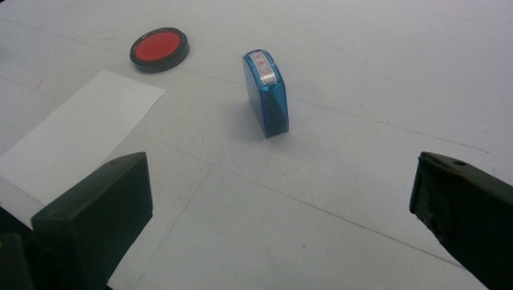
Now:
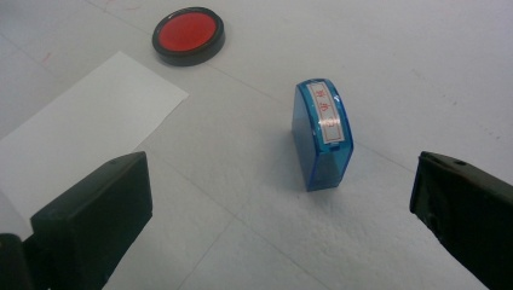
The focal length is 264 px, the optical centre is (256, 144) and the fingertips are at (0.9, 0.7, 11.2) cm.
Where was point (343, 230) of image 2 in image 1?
[296, 158]
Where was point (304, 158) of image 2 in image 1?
[258, 111]
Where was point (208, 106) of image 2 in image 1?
[182, 96]
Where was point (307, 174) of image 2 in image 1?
[261, 120]
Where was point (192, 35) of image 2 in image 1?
[163, 47]
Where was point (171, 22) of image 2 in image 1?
[144, 41]
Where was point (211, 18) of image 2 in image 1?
[176, 34]
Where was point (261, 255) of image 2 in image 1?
[237, 186]
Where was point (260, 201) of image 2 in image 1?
[232, 151]
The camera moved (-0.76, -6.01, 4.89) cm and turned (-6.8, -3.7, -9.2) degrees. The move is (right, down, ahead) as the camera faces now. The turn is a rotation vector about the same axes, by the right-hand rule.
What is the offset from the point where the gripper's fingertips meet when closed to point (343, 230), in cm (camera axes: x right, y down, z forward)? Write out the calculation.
Same point in image 1: (296, 158)
Lens distortion: small
With the camera's turn undone = (296, 158) rotated by (6.8, 3.7, 9.2) degrees = (313, 134)
Disparity in y = 134 - 230 = -96 px
Pixels from centre = 134 - 144 = -10 px
Depth = (focal length × move down - pixels from centre × move ahead) / disparity = (264 × (-6.01) - (-10) × 4.89) / (-96) = (-1586.64 - (-48.9)) / (-96) = -1537.74 / (-96) = 16.0 cm
Right of the camera = (x - centre x) × depth / focal length = (343 - 256) × 16.0 / 264 = 5.3 cm
Down from the camera = (y - centre y) × depth / focal length = (230 - 144) × 16.0 / 264 = 5.2 cm
From the fingertips = (right, down, depth) - fingertips = (5.3, 5.2, 16.0) - (0.9, 0.7, 11.2) = (4.4, 4.5, 4.8) cm
Is that point where the fingertips would close? no
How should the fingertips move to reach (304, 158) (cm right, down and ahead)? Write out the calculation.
Same point in image 1: (258, 111)
Lens distortion: small
With the camera's turn undone = (258, 111) rotated by (6.8, 3.7, 9.2) degrees = (283, 81)
Disparity in y = 81 - 158 = -77 px
Pixels from centre = 81 - 144 = -63 px
Depth = (focal length × move down - pixels from centre × move ahead) / disparity = (264 × (-6.01) - (-63) × 4.89) / (-77) = (-1586.64 - (-308.07)) / (-77) = -1278.57 / (-77) = 16.6 cm
Right of the camera = (x - centre x) × depth / focal length = (304 - 256) × 16.6 / 264 = 3.0 cm
Down from the camera = (y - centre y) × depth / focal length = (158 - 144) × 16.6 / 264 = 0.9 cm
From the fingertips = (right, down, depth) - fingertips = (3.0, 0.9, 16.6) - (0.9, 0.7, 11.2) = (2.1, 0.2, 5.4) cm
Is that point where the fingertips would close? no
